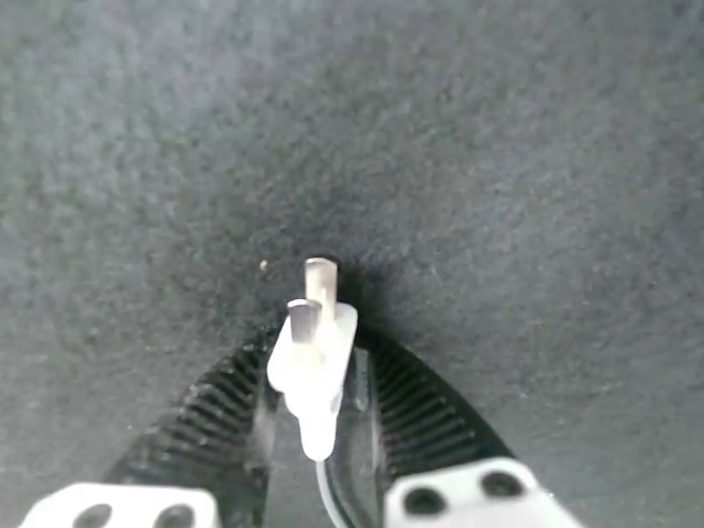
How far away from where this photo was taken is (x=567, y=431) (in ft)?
0.524

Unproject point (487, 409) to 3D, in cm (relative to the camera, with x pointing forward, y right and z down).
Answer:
(15.8, 4.5, 4.8)

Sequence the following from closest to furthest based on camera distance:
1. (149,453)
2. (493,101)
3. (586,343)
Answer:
(149,453)
(493,101)
(586,343)

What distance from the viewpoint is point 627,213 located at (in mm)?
120

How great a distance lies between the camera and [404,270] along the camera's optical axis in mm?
135

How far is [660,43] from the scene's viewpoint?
102 mm

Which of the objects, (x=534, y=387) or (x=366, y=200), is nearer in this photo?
(x=366, y=200)

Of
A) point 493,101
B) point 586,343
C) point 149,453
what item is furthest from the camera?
point 586,343

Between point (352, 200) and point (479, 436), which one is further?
point (352, 200)

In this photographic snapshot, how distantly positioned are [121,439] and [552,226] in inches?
6.15

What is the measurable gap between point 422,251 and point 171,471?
78mm

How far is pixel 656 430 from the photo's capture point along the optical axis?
155 mm

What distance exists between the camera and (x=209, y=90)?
113mm

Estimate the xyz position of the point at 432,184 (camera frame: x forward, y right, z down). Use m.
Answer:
(0.121, 0.021, -0.018)

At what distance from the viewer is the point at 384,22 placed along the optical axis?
0.103 meters

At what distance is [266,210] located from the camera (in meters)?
0.128

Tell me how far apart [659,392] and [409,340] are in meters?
0.075

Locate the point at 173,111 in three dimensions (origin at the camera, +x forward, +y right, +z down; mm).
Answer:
(116, -40, -34)

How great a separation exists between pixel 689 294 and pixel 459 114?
7.8 cm

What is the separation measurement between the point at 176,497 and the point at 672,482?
167mm

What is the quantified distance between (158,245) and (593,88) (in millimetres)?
112

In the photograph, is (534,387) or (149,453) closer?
(149,453)

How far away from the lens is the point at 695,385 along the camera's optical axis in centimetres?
14.4
